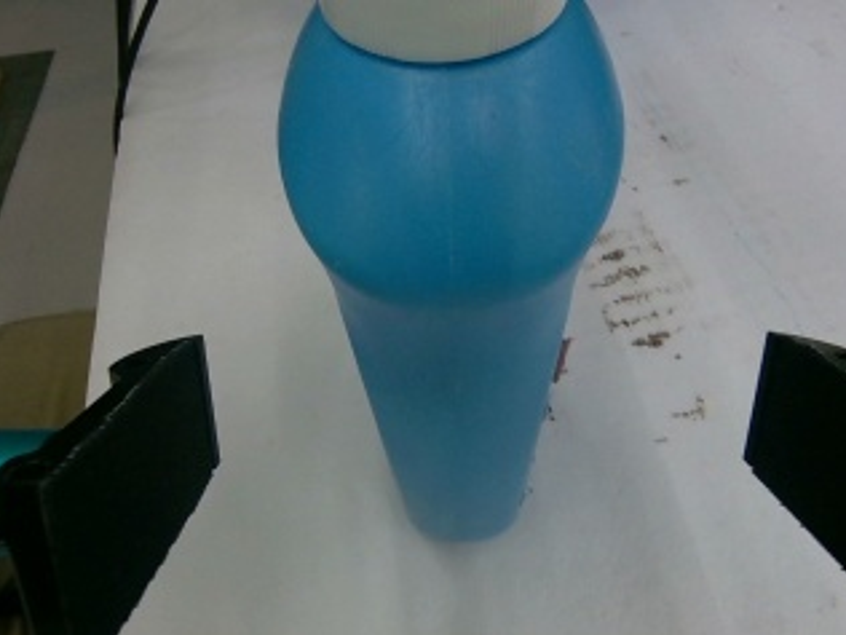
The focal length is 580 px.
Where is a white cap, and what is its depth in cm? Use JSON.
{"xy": [408, 30], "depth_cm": 6.4}
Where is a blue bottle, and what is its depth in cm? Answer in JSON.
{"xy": [451, 154], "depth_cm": 6.9}
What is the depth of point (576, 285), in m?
0.26
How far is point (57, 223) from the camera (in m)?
1.12
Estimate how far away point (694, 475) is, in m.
0.21
